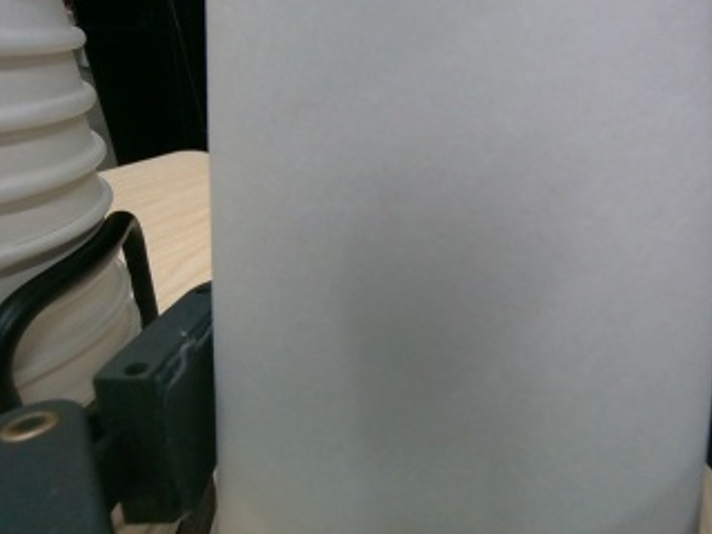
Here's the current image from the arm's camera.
<question>From where this photo was taken, how far away is the point at (390, 132), in m? A rough figure will do.</question>
<answer>I'd estimate 0.05 m.</answer>
<question>quick q: the point at (167, 99) under 0.88 m from the cam?</question>
<answer>No.</answer>
<question>In this picture, how far from the camera is the point at (641, 241), in m? A rough figure will do.</question>
<answer>The depth is 0.05 m.</answer>
<question>depth of the point at (463, 114)
I need it in m. A rough figure will do.</question>
<answer>0.05 m.</answer>
